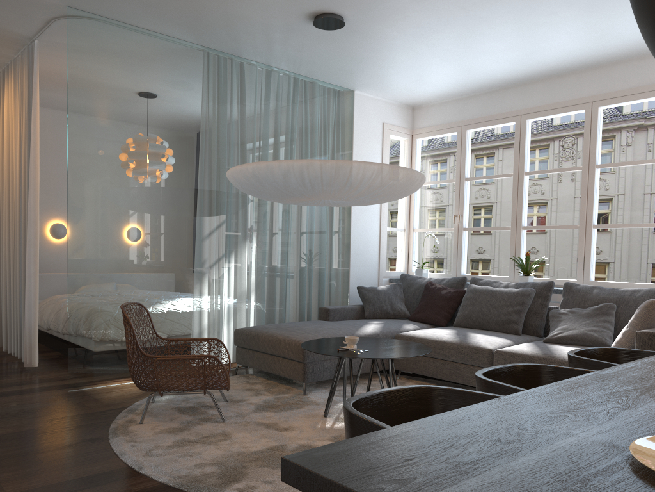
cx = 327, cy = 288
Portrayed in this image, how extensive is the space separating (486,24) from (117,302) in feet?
11.5

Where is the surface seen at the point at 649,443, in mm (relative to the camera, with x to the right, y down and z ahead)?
(651, 313, 1144)

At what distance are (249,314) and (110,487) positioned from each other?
2800 mm

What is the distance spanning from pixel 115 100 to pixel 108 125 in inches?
8.2

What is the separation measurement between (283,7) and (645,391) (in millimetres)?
3484

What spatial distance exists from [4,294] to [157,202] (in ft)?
6.87

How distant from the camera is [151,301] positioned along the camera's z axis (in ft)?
15.1

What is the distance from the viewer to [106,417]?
3581mm

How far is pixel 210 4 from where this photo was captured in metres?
3.96

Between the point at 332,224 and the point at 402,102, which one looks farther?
the point at 402,102

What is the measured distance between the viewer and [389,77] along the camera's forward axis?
5476 millimetres

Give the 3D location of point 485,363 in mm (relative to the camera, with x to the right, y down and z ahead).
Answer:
(1164, 550, 4160)

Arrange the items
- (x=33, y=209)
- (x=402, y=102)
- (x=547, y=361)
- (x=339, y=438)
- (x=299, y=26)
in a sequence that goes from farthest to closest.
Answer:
(x=402, y=102) → (x=33, y=209) → (x=299, y=26) → (x=547, y=361) → (x=339, y=438)

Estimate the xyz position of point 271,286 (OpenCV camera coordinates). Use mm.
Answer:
(-532, -24, 5380)

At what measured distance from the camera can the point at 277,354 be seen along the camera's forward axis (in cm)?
444

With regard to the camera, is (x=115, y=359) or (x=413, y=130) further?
(x=413, y=130)

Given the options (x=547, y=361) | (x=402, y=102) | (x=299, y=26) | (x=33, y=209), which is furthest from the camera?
(x=402, y=102)

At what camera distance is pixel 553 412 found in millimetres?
1408

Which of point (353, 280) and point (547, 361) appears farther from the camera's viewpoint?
point (353, 280)

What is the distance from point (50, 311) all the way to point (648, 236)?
58.5 metres

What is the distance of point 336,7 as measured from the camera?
3.96 metres

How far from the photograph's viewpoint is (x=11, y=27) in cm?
447

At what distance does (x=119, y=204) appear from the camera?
4.38m
